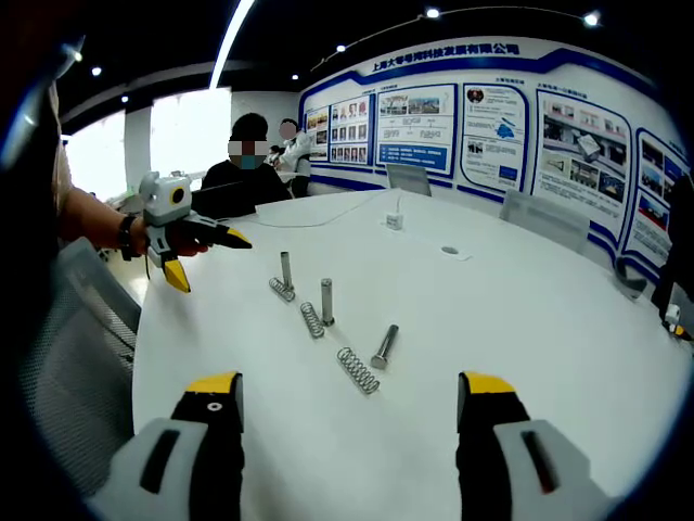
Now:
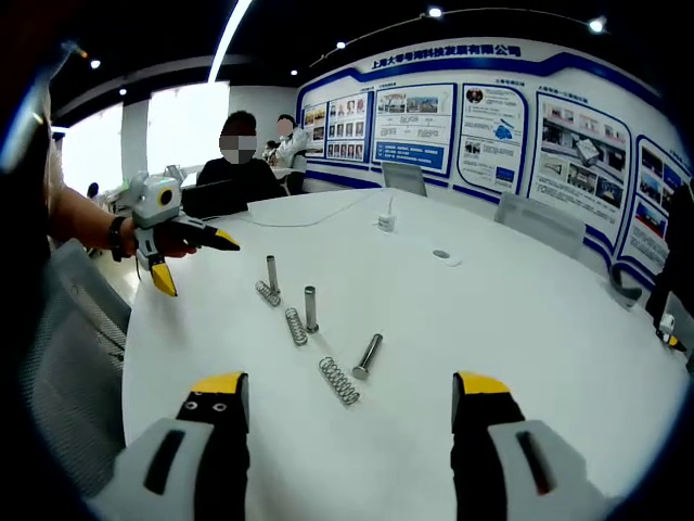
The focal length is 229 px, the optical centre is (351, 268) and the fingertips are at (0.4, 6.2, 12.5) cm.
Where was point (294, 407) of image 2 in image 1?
[312, 398]
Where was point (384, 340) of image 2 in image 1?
[400, 330]
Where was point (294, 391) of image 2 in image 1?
[312, 382]
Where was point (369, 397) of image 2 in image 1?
[387, 386]
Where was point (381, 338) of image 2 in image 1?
[397, 328]
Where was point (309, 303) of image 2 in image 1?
[325, 296]
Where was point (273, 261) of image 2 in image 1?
[287, 256]
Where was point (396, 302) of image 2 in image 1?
[409, 295]
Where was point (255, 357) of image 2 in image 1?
[269, 351]
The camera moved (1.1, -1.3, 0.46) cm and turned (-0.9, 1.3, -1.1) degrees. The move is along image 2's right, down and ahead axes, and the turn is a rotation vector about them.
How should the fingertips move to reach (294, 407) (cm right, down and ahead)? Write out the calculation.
In image 1: (312, 398)
Lens distortion: too large to triangulate
Depth ≈ 17.0 cm
Right of the camera ≈ -5.0 cm
Down from the camera ≈ 12.2 cm
Offset = (right, down, depth) − fingertips = (-5.0, 12.2, 17.0) − (0.4, 6.2, 12.5) = (-5.4, 6.0, 4.5) cm
Between the fingers? no
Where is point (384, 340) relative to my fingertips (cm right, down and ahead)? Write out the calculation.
In image 1: (400, 330)
Lens distortion: small
Corrected for the turn = (400, 330) rotated by (0.9, -1.3, 1.1) degrees = (393, 327)
Disparity in y = 327 − 340 = -13 px
Pixels from centre = 327 − 268 = 59 px
Depth = (focal length × move down − pixels from centre × move ahead) ÷ disparity = (229 × (-1.3) − 59 × 0.46) ÷ (-13) = (-297.7 − 27.14) ÷ (-13) = -324.84 ÷ (-13) = 25.0 cm
Right of the camera ≈ 3.7 cm
Down from the camera ≈ 8.1 cm
Offset = (right, down, depth) − fingertips = (3.7, 8.1, 25.0) − (0.4, 6.2, 12.5) = (3.3, 1.9, 12.5) cm
Between the fingers? no
